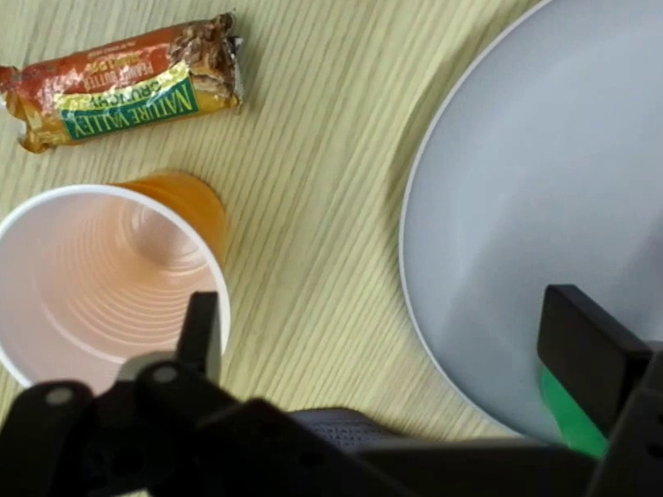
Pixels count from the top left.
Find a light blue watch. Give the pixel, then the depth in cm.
no light blue watch in view

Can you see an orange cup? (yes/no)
yes

